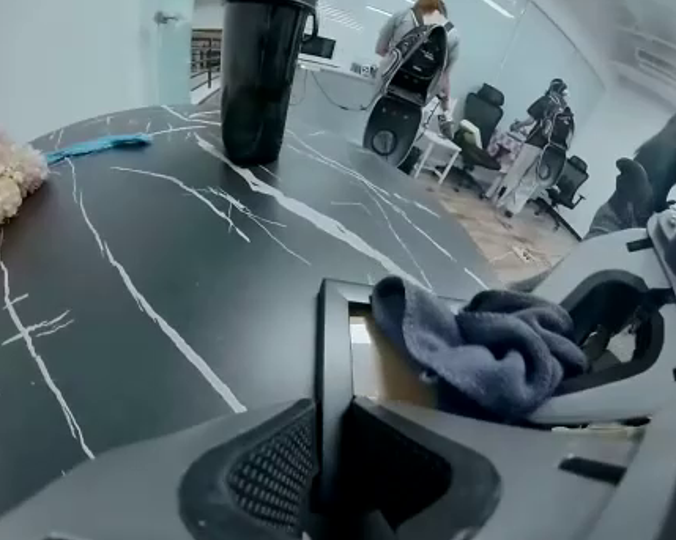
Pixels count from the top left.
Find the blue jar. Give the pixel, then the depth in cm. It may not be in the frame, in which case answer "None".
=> None
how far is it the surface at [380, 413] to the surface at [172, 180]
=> Around 24.9 cm, point to point.
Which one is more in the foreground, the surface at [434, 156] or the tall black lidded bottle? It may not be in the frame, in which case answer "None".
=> The tall black lidded bottle, by the look of it.
